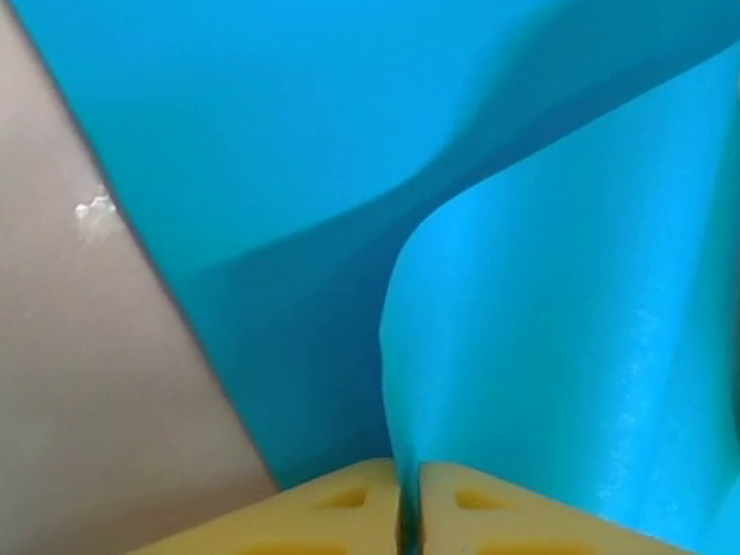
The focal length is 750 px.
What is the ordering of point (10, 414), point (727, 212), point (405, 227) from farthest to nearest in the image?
point (727, 212), point (405, 227), point (10, 414)

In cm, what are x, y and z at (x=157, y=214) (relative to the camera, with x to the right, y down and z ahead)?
(-2.4, -0.7, 8.4)

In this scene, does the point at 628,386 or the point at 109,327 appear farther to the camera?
the point at 628,386

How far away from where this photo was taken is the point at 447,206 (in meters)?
0.100

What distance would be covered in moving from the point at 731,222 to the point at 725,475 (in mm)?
43

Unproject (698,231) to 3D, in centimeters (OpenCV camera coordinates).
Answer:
(5.0, -0.7, 11.1)

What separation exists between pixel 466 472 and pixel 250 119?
0.158 feet

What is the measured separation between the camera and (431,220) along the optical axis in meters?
0.099

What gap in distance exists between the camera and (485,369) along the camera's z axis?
102mm

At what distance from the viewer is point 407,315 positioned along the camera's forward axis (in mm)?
97

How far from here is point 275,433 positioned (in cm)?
9.2

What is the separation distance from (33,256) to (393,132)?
4.6 cm

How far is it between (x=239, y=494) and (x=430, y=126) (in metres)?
0.053

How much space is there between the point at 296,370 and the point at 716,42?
3.68 inches

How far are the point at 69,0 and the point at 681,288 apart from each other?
0.092 meters

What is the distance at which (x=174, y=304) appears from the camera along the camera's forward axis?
0.284ft

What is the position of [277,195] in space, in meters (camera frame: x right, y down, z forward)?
(-0.011, -0.010, 0.091)

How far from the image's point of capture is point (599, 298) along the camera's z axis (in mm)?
107

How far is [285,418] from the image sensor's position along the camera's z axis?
0.303 ft

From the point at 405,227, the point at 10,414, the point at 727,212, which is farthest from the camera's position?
the point at 727,212

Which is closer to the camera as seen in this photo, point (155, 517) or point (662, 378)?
point (155, 517)

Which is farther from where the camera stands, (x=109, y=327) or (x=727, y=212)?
(x=727, y=212)

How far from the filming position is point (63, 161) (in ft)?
0.263
